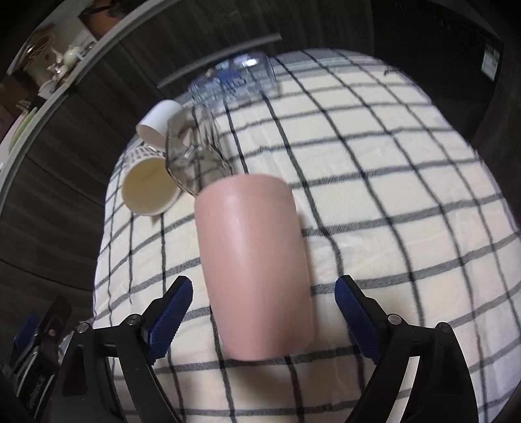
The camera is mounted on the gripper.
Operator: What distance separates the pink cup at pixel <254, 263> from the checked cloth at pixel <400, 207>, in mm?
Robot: Somewhere around 140 mm.
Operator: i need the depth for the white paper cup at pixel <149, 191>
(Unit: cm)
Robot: 20.2 cm, roughly.
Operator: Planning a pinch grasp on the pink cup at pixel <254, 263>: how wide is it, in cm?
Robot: About 6.7 cm across.
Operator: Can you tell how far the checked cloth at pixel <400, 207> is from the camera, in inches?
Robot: Around 5.9 in.
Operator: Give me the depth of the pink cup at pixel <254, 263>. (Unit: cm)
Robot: Looks like 10.9 cm.
